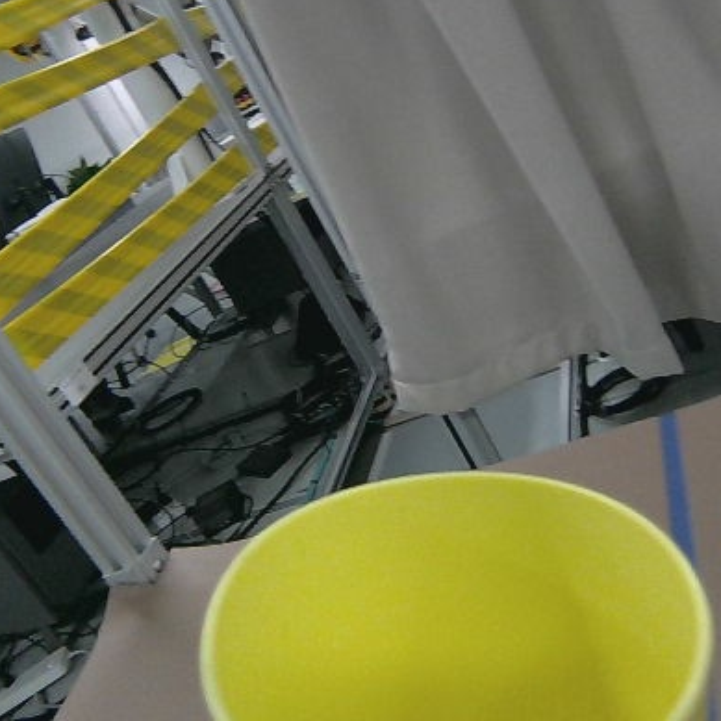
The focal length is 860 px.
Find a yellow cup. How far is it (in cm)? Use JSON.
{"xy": [482, 595], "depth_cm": 16.3}
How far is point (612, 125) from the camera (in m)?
1.045
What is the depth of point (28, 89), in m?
1.707
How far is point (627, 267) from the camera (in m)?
1.011
